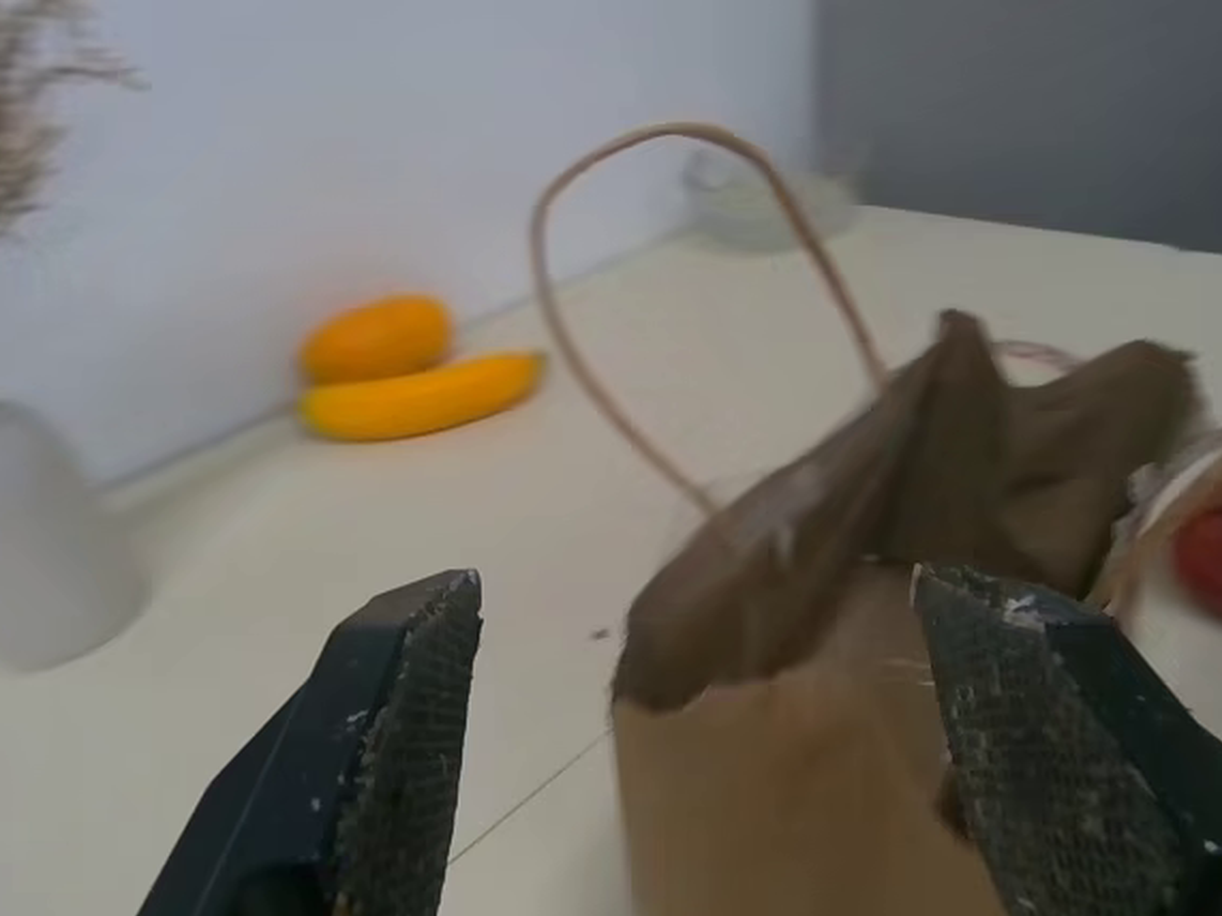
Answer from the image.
est. length of the banana located at <456, 394> = 17 cm
distance from camera to the banana located at <456, 394> = 57 cm
width of the banana located at <456, 394> = 4 cm
